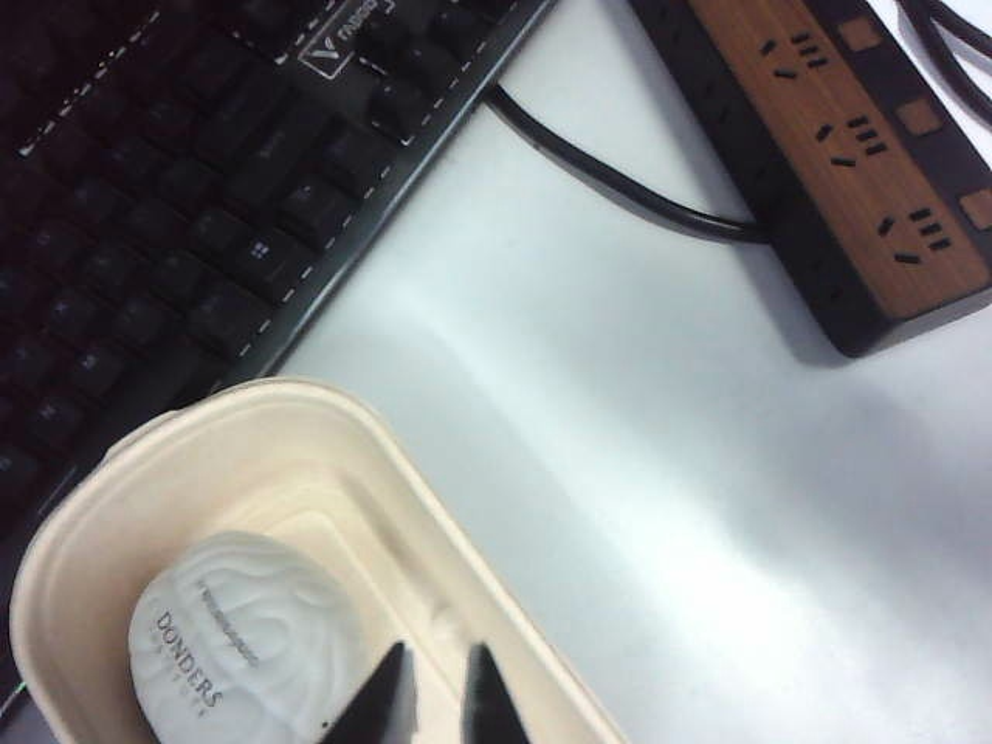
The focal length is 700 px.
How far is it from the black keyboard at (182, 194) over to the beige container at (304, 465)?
9.9 cm

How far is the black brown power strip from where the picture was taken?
24.8 cm

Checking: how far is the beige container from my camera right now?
23.5 cm

